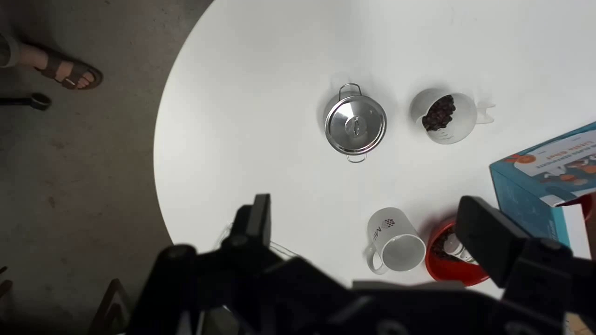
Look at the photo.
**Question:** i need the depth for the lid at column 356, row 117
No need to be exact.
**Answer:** approx. 56 centimetres

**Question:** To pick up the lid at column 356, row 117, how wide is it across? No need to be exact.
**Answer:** approx. 10 centimetres

